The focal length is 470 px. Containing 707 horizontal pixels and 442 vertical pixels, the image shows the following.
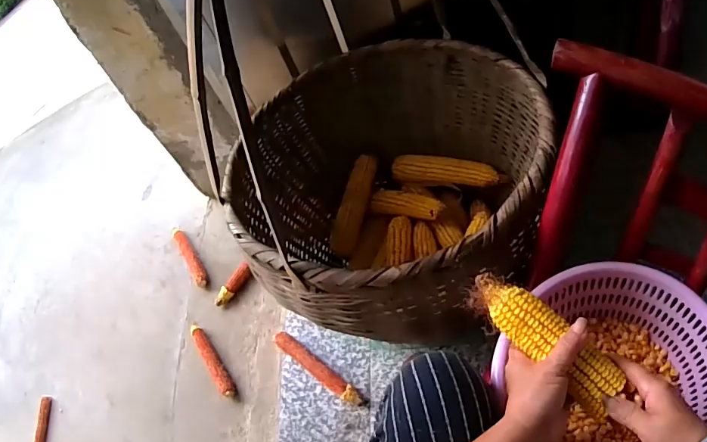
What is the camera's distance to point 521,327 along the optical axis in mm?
402

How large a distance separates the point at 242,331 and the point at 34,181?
150.4 cm

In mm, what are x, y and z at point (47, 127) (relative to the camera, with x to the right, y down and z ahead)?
(-1690, -561, 2122)

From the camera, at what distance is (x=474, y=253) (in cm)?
50.5

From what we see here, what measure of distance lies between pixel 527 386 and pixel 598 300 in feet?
0.75

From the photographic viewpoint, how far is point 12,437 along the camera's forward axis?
105.3 cm

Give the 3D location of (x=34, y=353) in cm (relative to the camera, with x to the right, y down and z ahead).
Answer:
(-106.2, 37.2, 121.6)

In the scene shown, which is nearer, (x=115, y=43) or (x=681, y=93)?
(x=681, y=93)

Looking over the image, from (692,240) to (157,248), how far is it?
4.106ft

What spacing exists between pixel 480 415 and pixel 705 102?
1.249 feet

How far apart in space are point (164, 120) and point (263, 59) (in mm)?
360

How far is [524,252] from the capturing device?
0.55 metres

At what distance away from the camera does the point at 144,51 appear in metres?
0.88

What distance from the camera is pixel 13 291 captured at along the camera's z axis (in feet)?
4.65

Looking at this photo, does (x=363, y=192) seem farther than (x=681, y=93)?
Yes

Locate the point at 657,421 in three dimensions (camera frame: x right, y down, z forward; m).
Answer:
(0.252, 0.165, 0.304)

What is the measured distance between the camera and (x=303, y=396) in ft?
2.89

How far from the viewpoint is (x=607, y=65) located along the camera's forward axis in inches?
16.01

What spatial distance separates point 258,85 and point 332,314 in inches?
19.99

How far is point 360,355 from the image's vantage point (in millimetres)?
899
